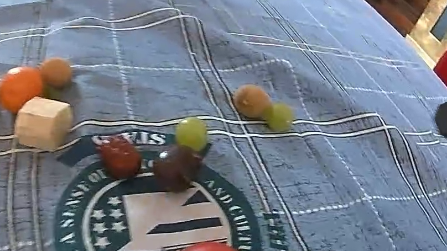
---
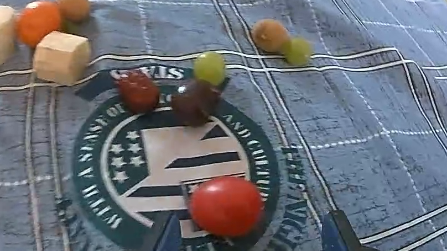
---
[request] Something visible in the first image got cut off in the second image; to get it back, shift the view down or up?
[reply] Up.
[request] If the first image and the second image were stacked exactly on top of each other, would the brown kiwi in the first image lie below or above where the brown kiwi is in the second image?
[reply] Below.
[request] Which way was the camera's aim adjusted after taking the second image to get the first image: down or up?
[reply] Up.
